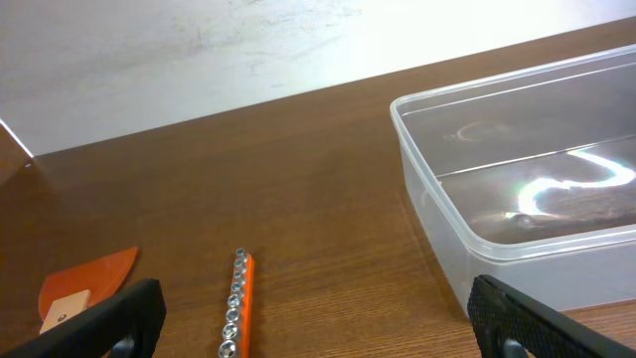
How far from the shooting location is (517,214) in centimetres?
29.5

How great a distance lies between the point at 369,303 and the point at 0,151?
2.416 ft

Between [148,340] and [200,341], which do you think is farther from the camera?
[200,341]

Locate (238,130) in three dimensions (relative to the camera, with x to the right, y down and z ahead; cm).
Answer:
(-13.7, -8.3, 54.9)

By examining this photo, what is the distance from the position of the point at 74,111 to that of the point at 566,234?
782mm

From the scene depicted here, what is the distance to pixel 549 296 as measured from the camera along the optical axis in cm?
20.1

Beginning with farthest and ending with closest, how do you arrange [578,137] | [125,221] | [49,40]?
[49,40] > [125,221] > [578,137]

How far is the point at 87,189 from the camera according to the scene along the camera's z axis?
1.641 feet

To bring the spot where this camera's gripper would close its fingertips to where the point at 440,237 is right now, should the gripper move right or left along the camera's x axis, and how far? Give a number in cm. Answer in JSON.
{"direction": "right", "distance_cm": 8.9}

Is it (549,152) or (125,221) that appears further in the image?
(125,221)

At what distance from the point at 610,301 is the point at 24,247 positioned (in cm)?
61.7

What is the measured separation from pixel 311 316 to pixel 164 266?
0.18m

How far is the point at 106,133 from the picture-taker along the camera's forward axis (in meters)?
0.64

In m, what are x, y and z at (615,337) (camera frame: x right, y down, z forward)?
(0.190, 0.101, 0.206)

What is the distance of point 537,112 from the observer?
0.31 meters

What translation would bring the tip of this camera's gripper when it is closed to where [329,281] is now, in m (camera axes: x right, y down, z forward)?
(0.009, 0.056, 0.188)

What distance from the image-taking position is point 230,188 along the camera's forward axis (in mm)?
422

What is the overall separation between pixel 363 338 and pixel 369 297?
0.111 feet

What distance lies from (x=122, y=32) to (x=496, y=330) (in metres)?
0.66

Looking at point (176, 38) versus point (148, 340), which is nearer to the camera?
point (148, 340)

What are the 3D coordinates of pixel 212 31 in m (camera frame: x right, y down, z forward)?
(-0.185, -0.256, 0.552)

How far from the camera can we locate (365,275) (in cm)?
28.0

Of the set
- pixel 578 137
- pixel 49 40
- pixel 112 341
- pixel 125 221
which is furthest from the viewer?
pixel 49 40

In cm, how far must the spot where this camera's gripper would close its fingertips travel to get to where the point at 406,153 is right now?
18.4

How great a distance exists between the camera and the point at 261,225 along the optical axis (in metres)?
0.36

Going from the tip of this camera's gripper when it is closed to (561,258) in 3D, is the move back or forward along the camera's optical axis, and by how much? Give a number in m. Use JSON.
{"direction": "forward", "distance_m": 0.074}

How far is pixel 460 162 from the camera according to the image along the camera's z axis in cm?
34.0
